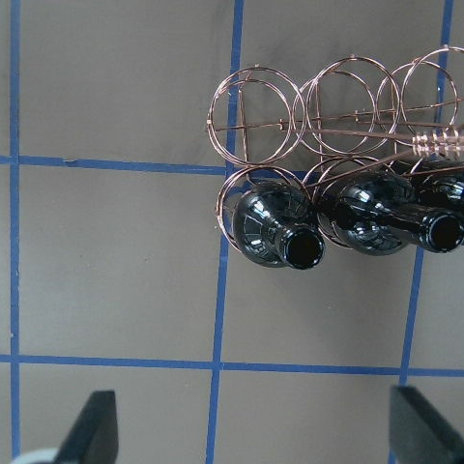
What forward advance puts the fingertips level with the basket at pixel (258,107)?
Approximately 0.362 m.
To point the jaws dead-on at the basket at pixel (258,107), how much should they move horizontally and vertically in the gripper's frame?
You'd move 0.034 m right and 0.166 m up.
